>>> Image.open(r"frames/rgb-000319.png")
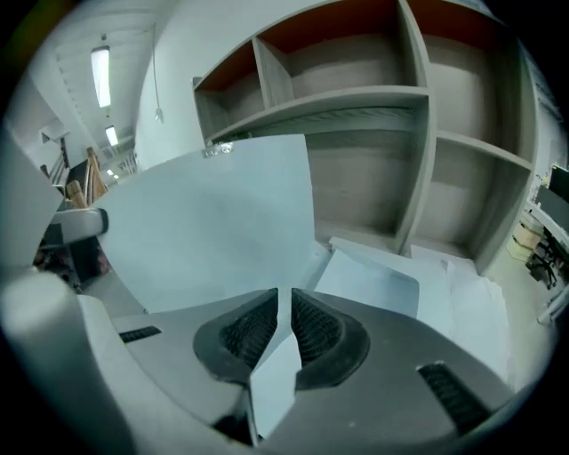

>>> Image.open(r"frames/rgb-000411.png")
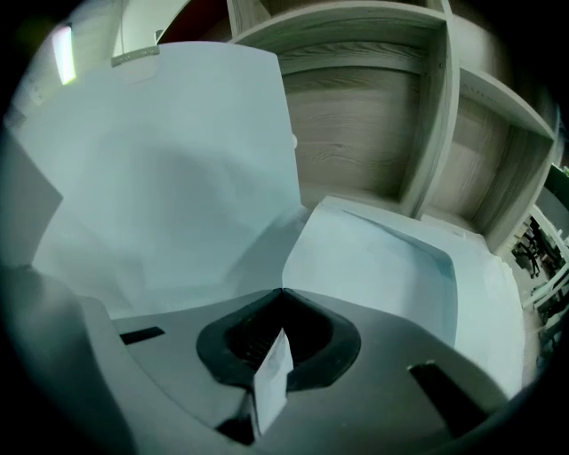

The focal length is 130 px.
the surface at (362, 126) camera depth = 0.228 m
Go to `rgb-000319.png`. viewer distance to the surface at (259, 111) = 0.371 m
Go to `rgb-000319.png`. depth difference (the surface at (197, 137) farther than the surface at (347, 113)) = 0.134 m
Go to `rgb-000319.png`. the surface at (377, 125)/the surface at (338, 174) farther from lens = the surface at (338, 174)
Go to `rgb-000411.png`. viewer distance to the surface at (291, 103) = 0.259 m
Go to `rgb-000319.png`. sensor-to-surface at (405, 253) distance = 0.252 m
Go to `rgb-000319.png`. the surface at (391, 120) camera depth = 0.213 m
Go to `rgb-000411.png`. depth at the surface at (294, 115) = 0.276 m
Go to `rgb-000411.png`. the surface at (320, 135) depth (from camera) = 0.285 m
